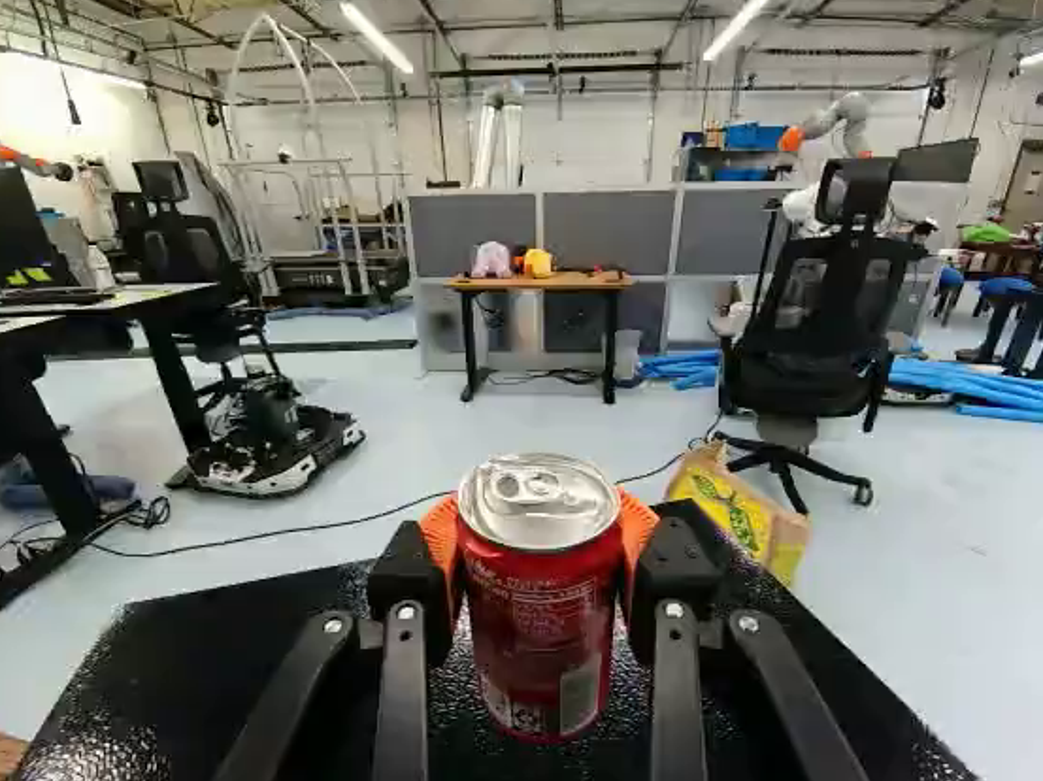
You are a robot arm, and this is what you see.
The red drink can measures 49 mm across.
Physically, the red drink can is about 114 mm in length.
